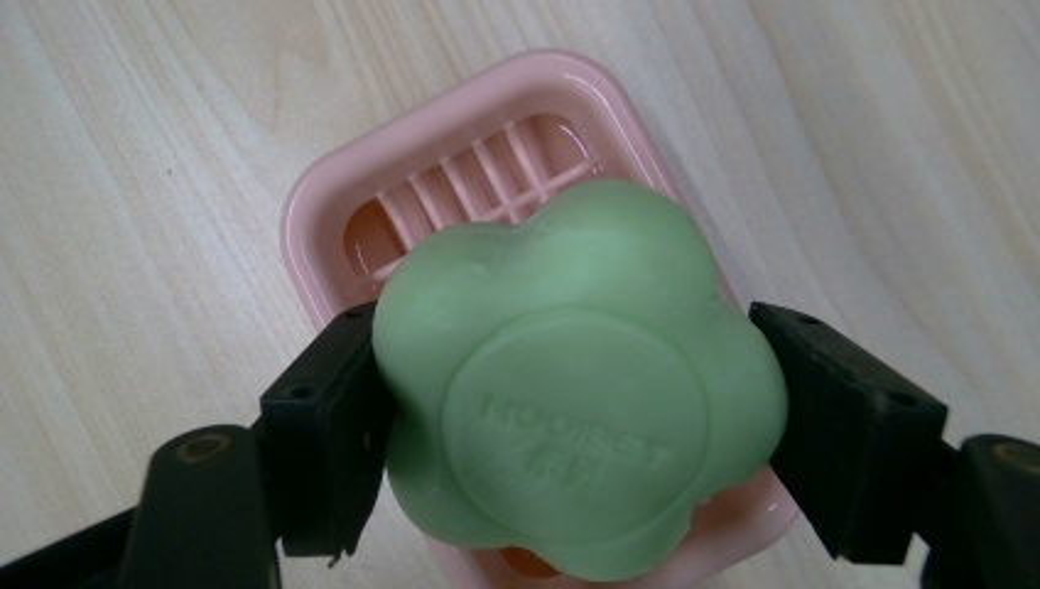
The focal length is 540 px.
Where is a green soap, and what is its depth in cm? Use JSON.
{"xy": [582, 374], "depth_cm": 6.8}
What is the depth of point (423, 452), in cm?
7.7
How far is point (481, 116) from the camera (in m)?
0.118
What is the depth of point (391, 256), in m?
0.135
